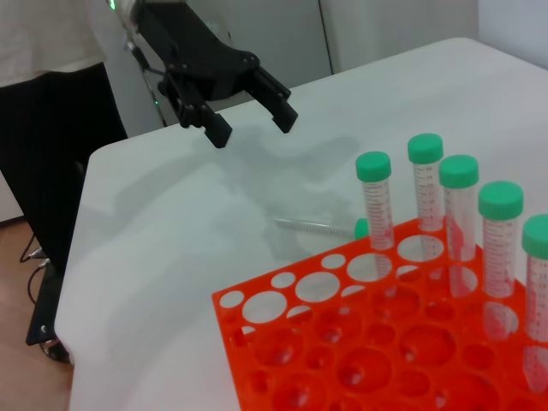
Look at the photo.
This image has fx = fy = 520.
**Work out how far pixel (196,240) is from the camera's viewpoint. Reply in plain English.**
About 52.3 centimeters.

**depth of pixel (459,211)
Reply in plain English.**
29.6 centimeters, roughly.

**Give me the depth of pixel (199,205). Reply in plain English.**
I'd say 57.5 centimeters.

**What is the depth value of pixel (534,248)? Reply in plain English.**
I'd say 23.3 centimeters.

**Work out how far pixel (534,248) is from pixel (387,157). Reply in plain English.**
Around 9.8 centimeters.

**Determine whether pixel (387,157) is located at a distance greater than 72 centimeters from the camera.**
no

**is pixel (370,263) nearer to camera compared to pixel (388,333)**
no

